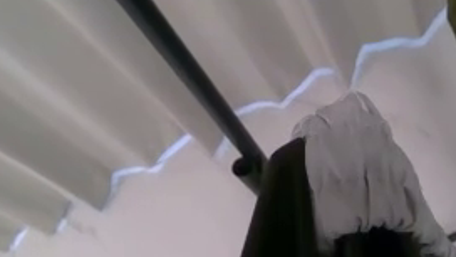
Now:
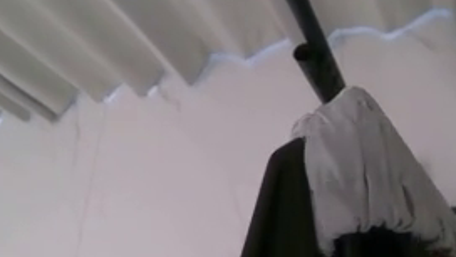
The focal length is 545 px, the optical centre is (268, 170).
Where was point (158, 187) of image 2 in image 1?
out of view
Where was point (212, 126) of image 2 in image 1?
[134, 243]
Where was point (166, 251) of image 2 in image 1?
out of view
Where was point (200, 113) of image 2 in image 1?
[118, 233]
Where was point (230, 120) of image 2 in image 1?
[152, 231]
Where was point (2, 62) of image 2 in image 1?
out of view
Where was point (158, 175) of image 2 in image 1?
out of view
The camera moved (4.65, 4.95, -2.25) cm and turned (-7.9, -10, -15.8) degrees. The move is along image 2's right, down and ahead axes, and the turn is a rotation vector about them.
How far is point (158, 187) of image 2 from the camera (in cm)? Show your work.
Match in image 1: out of view, so can't triangulate
Depth by eye ≈ 157.2 cm
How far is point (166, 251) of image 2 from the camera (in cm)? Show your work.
Match in image 1: out of view, so can't triangulate
Depth by eye ≈ 146.8 cm
